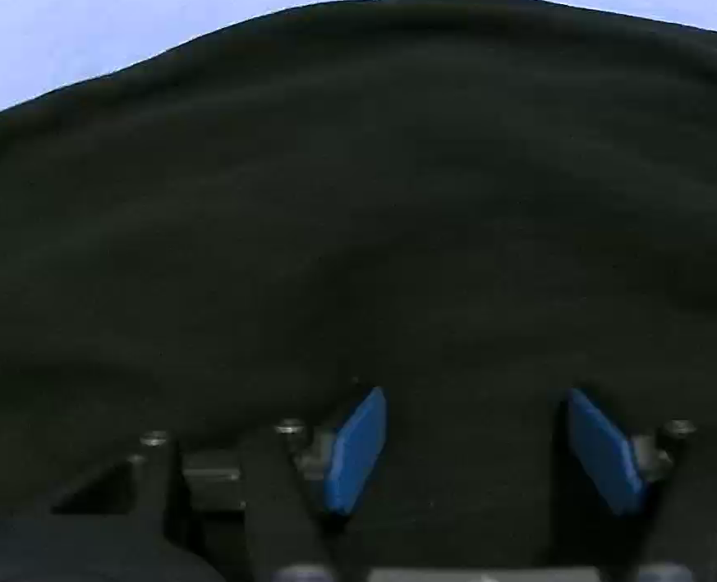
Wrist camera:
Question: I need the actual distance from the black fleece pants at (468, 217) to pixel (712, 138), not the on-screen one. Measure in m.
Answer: The distance is about 0.092 m.

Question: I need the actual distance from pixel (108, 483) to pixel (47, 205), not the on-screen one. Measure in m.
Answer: The distance is about 0.127 m.

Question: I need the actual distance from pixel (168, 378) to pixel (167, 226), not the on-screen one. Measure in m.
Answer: The distance is about 0.046 m.

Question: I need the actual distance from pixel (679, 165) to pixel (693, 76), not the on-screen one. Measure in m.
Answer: The distance is about 0.044 m.

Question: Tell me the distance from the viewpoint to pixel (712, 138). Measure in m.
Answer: Maybe 0.178 m.

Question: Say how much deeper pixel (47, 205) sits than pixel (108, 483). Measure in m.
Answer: Something like 0.095 m.

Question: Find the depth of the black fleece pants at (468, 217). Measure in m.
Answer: Looks like 0.172 m.

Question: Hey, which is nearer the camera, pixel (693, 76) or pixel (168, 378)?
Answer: Pixel (168, 378), by the look of it.

